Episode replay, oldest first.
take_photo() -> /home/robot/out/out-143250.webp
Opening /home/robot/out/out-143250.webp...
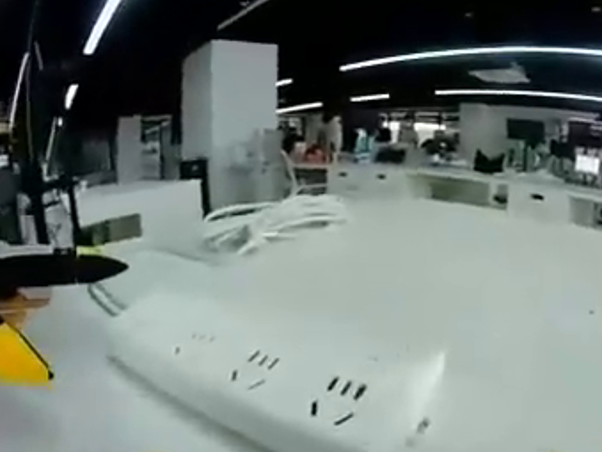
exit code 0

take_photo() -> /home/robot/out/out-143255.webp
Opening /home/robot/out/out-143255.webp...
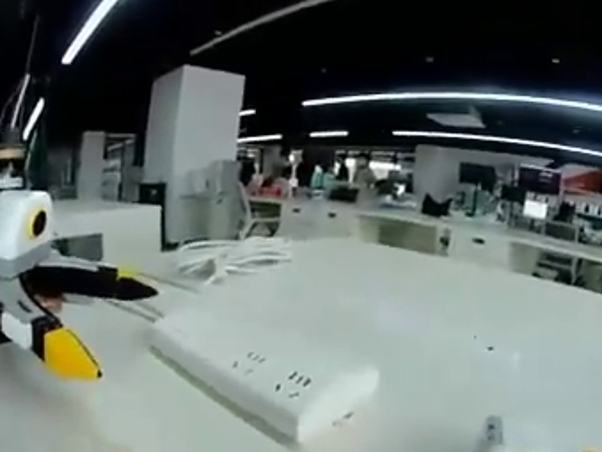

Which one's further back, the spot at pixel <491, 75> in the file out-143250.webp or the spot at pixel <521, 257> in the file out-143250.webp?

Of the spot at pixel <491, 75> in the file out-143250.webp and the spot at pixel <521, 257> in the file out-143250.webp, the one sitting further away is the spot at pixel <491, 75> in the file out-143250.webp.

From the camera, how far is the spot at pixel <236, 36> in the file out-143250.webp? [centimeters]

Measured from the camera, the spot at pixel <236, 36> in the file out-143250.webp is 444cm away.

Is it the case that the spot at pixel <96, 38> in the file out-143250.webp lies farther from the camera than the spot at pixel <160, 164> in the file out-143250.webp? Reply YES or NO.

NO

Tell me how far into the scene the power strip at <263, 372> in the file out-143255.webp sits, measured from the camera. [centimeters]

Looking through the camera, the power strip at <263, 372> in the file out-143255.webp is about 26cm away.

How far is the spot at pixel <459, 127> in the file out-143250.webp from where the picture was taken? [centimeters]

The distance from the camera to the spot at pixel <459, 127> in the file out-143250.webp is 454cm.

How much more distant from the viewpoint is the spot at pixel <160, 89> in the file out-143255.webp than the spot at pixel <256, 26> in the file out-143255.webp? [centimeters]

The depth gap between the spot at pixel <256, 26> in the file out-143255.webp and the farther spot at pixel <160, 89> in the file out-143255.webp is 94cm.

